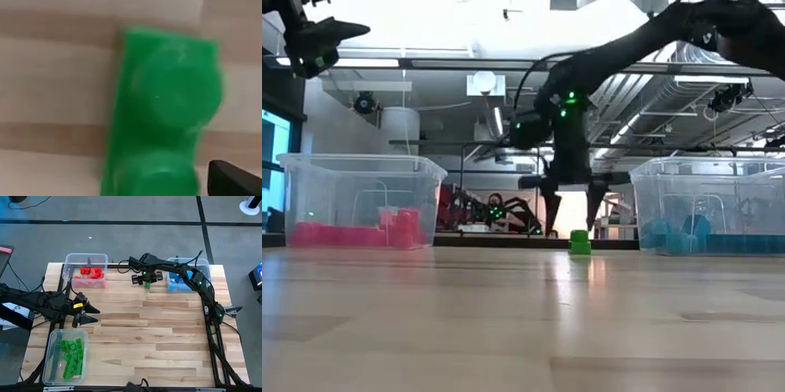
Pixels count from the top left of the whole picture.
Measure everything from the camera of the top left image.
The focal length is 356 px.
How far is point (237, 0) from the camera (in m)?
0.131
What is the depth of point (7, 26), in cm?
12.8
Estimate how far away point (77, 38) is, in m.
0.131
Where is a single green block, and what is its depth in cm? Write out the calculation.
Pixel: (160, 130)
Endpoints: (110, 122), (200, 134)
Apparent size = sqrt((200 - 110)^2 + (134 - 122)^2) = 91 px
Physical size: about 2.9 cm
Distance = focal length * physical size / apparent size = 356 * 2.9 / 91 = 11.3 cm
